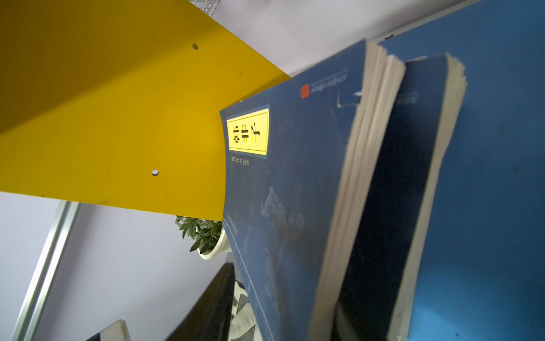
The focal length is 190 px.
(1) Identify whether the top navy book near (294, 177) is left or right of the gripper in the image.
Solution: right
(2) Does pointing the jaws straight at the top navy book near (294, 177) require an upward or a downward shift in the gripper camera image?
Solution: up
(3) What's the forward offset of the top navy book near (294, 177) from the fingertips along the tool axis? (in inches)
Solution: 0.8
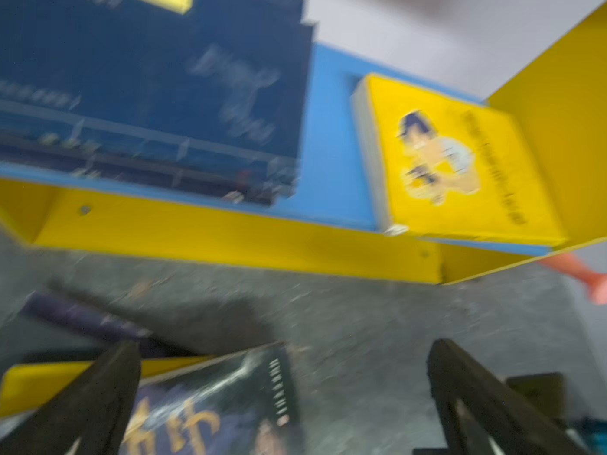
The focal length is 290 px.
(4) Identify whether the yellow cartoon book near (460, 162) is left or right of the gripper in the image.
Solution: right
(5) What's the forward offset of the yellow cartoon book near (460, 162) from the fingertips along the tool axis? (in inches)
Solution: 7.9
